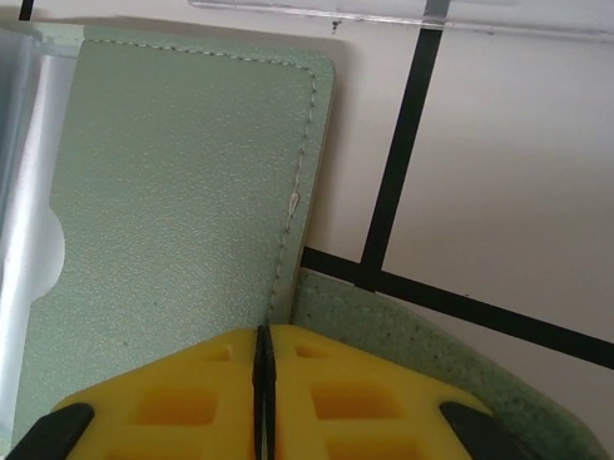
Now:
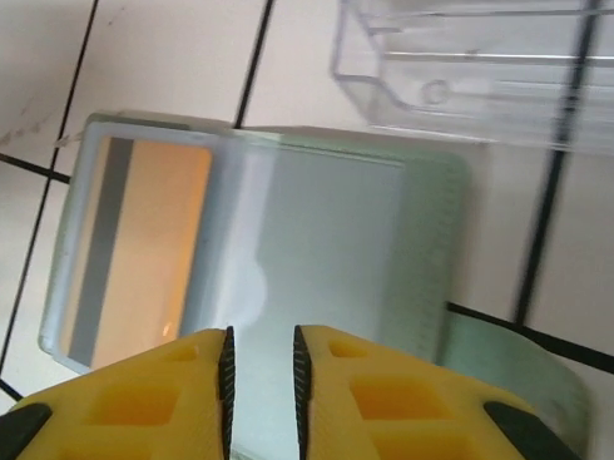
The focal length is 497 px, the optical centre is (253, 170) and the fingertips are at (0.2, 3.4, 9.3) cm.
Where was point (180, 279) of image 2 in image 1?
out of view
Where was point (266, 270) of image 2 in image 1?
[66, 218]
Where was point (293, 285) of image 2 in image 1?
[102, 237]
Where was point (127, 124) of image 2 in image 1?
out of view
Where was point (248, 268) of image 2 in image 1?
[46, 217]
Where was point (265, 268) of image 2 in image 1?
[65, 216]
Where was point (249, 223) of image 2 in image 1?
[46, 154]
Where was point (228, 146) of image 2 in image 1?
[13, 42]
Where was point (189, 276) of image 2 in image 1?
out of view
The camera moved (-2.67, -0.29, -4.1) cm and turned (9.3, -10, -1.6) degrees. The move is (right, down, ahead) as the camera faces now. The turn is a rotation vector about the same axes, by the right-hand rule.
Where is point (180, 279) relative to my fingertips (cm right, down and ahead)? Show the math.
Same point in image 1: out of view, so can't triangulate
Estimated depth ≈ 16.9 cm
Right of the camera = (x - centre x) * depth / focal length = (180 - 253) * 16.9 / 497 = -2.5 cm
Down from the camera = (y - centre y) * depth / focal length = (279 - 170) * 16.9 / 497 = 3.7 cm
Offset = (right, down, depth) - fingertips = (-2.5, 3.7, 16.9) - (0.2, 3.4, 9.3) = (-2.7, 0.3, 7.6) cm
Is that point where the fingertips would close? no
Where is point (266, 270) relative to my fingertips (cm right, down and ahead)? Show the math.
Same point in image 1: (66, 218)
Lens distortion: small
With the camera's turn undone = (66, 218) rotated by (-9.3, 10, 1.6) degrees = (154, 293)
Parallax in x = 154 - 266 = -112 px
Pixels from centre = 154 - 253 = -99 px
Depth = (focal length * move right - pixels from centre * move ahead) / parallax = (497 * (-2.67) - (-99) * (-4.1)) / (-112) = (-1326.99 - 405.9) / (-112) = -1732.89 / (-112) = 15.5 cm
Right of the camera = (x - centre x) * depth / focal length = (266 - 253) * 15.5 / 497 = 0.4 cm
Down from the camera = (y - centre y) * depth / focal length = (270 - 170) * 15.5 / 497 = 3.1 cm
Offset = (right, down, depth) - fingertips = (0.4, 3.1, 15.5) - (0.2, 3.4, 9.3) = (0.2, -0.3, 6.2) cm
Is that point where the fingertips would close? no
